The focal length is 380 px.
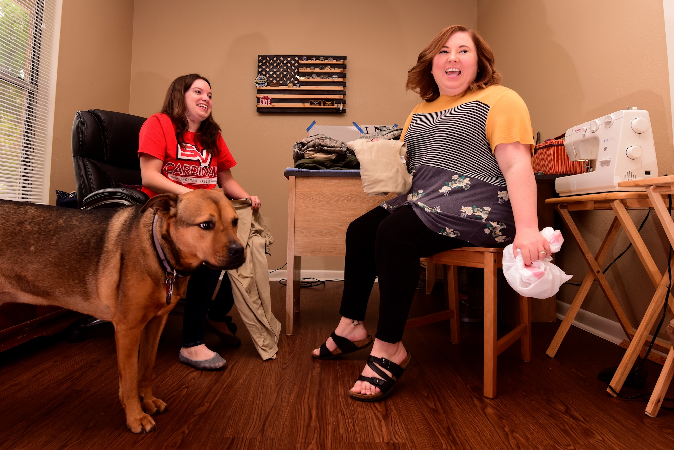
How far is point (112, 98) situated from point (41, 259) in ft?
9.29

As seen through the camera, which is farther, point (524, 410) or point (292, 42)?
point (292, 42)

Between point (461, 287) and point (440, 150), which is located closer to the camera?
point (440, 150)

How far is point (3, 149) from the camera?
2.27 m

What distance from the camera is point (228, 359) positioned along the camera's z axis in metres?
1.60

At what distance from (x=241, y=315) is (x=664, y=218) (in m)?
1.50

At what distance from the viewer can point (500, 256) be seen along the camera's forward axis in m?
1.32

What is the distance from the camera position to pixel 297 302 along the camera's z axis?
2.40m

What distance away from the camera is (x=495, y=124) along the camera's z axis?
1.26 meters

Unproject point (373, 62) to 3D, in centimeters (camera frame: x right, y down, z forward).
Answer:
(35, -159, 375)

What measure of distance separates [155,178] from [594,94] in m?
2.30

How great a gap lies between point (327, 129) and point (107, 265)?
154cm

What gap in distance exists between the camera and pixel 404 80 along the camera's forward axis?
12.3 feet

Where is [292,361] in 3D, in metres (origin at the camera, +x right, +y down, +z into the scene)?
(-0.18, 0.56, 1.58)

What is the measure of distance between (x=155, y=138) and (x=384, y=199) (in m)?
1.07

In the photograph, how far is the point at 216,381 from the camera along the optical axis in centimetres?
138

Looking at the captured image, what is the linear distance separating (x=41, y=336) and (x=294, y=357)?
1154 millimetres

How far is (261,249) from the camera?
1698 mm

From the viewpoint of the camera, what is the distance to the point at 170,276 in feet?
3.65

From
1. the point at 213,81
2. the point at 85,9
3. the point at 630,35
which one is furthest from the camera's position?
the point at 213,81

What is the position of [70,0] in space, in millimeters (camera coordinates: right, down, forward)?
(-1952, -1643, 2805)

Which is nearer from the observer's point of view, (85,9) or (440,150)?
(440,150)

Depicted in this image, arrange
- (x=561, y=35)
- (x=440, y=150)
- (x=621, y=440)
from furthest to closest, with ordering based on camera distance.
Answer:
1. (x=561, y=35)
2. (x=440, y=150)
3. (x=621, y=440)
